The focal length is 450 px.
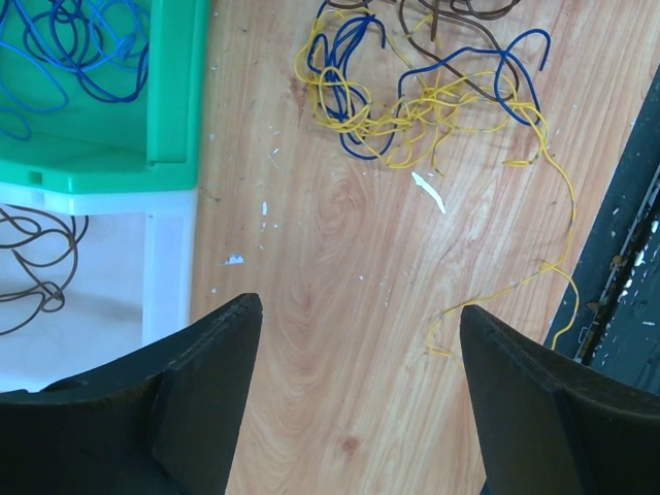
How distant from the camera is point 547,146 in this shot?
10.51 inches

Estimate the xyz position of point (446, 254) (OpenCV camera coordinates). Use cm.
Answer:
(7.8, 0.5, 29.4)

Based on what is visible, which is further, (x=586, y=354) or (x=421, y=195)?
(x=586, y=354)

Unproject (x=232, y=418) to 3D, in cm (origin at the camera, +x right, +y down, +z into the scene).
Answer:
(-2.6, 4.6, 12.1)

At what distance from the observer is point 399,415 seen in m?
0.338

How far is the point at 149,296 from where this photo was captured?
0.270 m

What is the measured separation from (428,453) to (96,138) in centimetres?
32.7

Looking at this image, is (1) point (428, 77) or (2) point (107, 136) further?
(2) point (107, 136)

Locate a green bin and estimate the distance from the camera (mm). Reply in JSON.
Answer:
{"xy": [174, 93], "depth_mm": 236}

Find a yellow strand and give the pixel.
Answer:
(547,268)

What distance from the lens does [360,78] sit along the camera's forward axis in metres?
0.264

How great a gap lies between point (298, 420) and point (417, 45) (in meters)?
0.277

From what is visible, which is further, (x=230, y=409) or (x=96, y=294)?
(x=96, y=294)

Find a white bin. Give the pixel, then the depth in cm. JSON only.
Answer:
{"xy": [164, 259], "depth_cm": 26.6}

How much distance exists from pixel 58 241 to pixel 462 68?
28.5cm

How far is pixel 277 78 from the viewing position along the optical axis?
10.56 inches

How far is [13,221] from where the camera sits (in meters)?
0.308

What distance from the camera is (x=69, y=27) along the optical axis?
26.6cm

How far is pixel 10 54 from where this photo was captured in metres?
0.274

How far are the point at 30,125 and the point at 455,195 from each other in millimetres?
267
